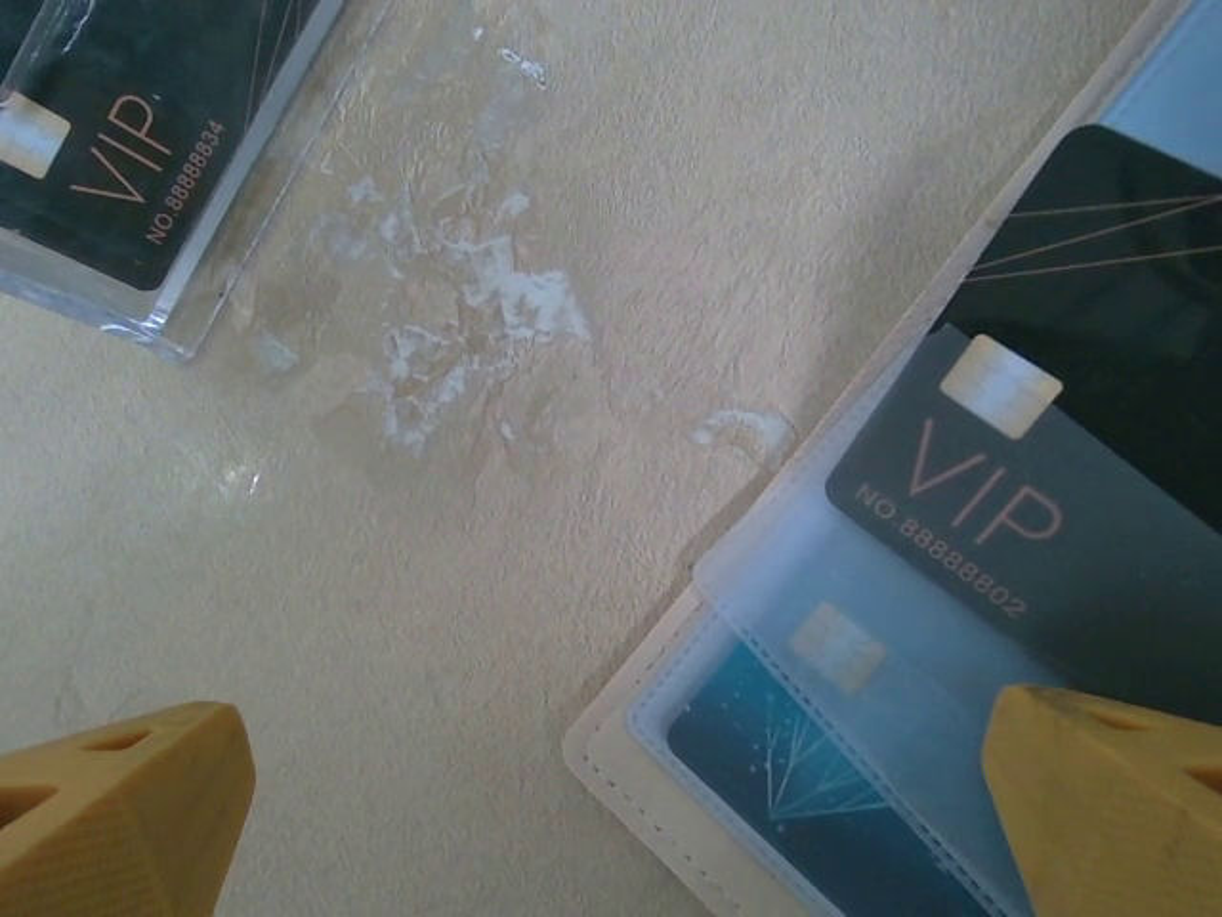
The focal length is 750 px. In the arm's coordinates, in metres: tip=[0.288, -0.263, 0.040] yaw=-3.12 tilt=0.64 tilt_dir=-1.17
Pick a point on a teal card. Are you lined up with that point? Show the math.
Teal card: pixel (821, 767)
Going straight down, the gripper lands at: (647, 694)
Offset right in the picture: about 0.026 m
Offset up in the picture: about -0.009 m
Picture right, in the arm's axes = (cos(yaw), sin(yaw)) = (cos(-3.12), sin(-3.12)) = (-1.000, -0.022)
Picture up, in the arm's axes = (-sin(yaw), cos(yaw)) = (0.022, -1.000)
Move = offset right * picture right + offset up * picture up = 0.026 * (-1.000, -0.022) + (-0.009) * (0.022, -1.000) = (-0.026, 0.008) m
New position = tip + move = (0.288, -0.263) + (-0.026, 0.008) = (0.262, -0.255) m
Length of the move = sqrt((-0.026)^2 + 0.008^2) = 0.027 m
Lined up (within 0.02 m)? 0.027 >= 0.02, so no
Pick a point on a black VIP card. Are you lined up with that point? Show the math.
Black VIP card: pixel (134, 134)
Going straight down, the gripper lands at: (647, 694)
Offset right in the picture: about -0.085 m
Offset up in the picture: about 0.093 m
Picture right, in the arm's axes = (cos(yaw), sin(yaw)) = (cos(-3.12), sin(-3.12)) = (-1.000, -0.022)
Picture up, in the arm's axes = (-sin(yaw), cos(yaw)) = (0.022, -1.000)
Move = offset right * picture right + offset up * picture up = -0.085 * (-1.000, -0.022) + 0.093 * (0.022, -1.000) = (0.087, -0.091) m
New position = tip + move = (0.288, -0.263) + (0.087, -0.091) = (0.375, -0.354) m
Length of the move = sqrt(0.087^2 + (-0.091)^2) = 0.126 m
Lined up (within 0.02 m)? 0.126 >= 0.02, so no
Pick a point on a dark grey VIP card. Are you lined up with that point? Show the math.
Dark grey VIP card: pixel (993, 488)
Going straight down, the gripper lands at: (647, 694)
Offset right in the picture: about 0.050 m
Offset up in the picture: about 0.031 m
Picture right, in the arm's axes = (cos(yaw), sin(yaw)) = (cos(-3.12), sin(-3.12)) = (-1.000, -0.022)
Picture up, in the arm's axes = (-sin(yaw), cos(yaw)) = (0.022, -1.000)
Move = offset right * picture right + offset up * picture up = 0.050 * (-1.000, -0.022) + 0.031 * (0.022, -1.000) = (-0.049, -0.032) m
New position = tip + move = (0.288, -0.263) + (-0.049, -0.032) = (0.239, -0.295) m
Length of the move = sqrt((-0.049)^2 + (-0.032)^2) = 0.059 m
Lined up (within 0.02 m)? 0.059 >= 0.02, so no
